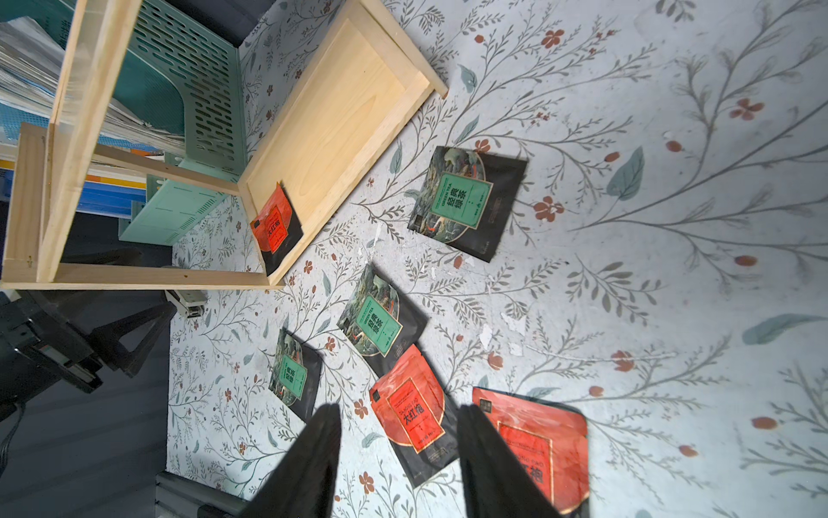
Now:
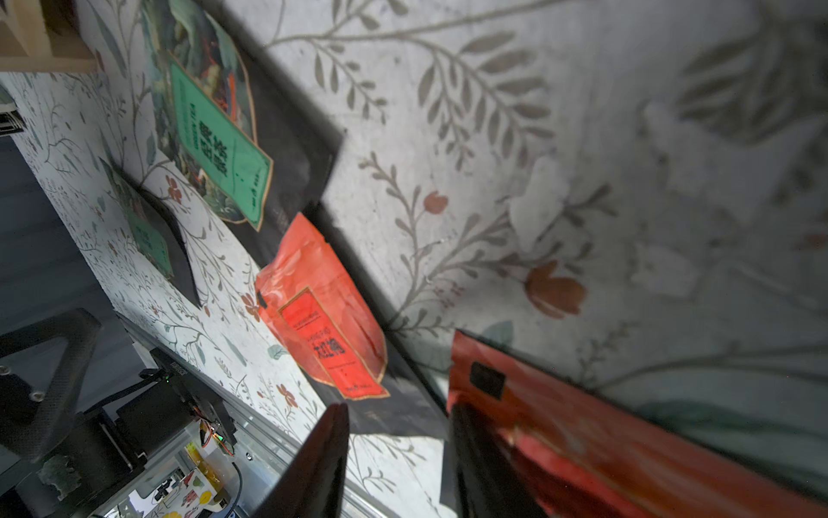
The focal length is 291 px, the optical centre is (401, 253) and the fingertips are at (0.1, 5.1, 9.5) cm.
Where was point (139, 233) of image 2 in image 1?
[286, 372]
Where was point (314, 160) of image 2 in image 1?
[419, 325]
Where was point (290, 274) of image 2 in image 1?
[401, 373]
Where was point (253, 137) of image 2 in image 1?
[396, 318]
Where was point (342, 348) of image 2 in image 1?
[422, 409]
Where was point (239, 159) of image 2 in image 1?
[387, 326]
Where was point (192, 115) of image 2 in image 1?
[370, 311]
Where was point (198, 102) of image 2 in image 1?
[376, 308]
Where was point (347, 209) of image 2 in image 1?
[429, 343]
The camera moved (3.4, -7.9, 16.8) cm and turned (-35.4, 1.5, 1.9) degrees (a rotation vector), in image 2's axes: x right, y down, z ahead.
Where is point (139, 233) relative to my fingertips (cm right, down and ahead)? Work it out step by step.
Same point in image 1: (286, 372)
Lens distortion: small
Corrected for the turn = (286, 372) rotated by (35.4, -1.5, -1.9) degrees = (284, 189)
Parallax in x = 284 − 139 = 145 px
Pixels from centre = 284 − 401 = -117 px
Depth = (focal length × move right − pixels from centre × move ahead) ÷ parallax = (291 × 3.4 − (-117) × 16.8) ÷ 145 = (989.4 − (-1965.6)) ÷ 145 = 2955 ÷ 145 = 20.4 cm
Right of the camera ≈ -18.5 cm
Down from the camera ≈ -1.3 cm
From the fingertips = (right, down, depth) − fingertips = (-18.5, -1.3, 20.4) − (0.1, 5.1, 9.5) = (-18.6, -6.4, 10.9) cm
Would closing now pinch that exact spot? no
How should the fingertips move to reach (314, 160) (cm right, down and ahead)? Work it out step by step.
Same point in image 1: (419, 325)
Lens distortion: small
Corrected for the turn = (419, 325) rotated by (35.4, -1.5, -1.9) degrees = (411, 138)
Parallax in x = 411 − 314 = 97 px
Pixels from centre = 411 − 401 = 10 px
Depth = (focal length × move right − pixels from centre × move ahead) ÷ parallax = (291 × 3.4 − 10 × 16.8) ÷ 97 = (989.4 − 168) ÷ 97 = 821.4 ÷ 97 = 8.5 cm
Right of the camera ≈ -2.5 cm
Down from the camera ≈ -2.5 cm
From the fingertips = (right, down, depth) − fingertips = (-2.5, -2.5, 8.5) − (0.1, 5.1, 9.5) = (-2.6, -7.6, -1.0) cm
Would closing now pinch that exact spot? no
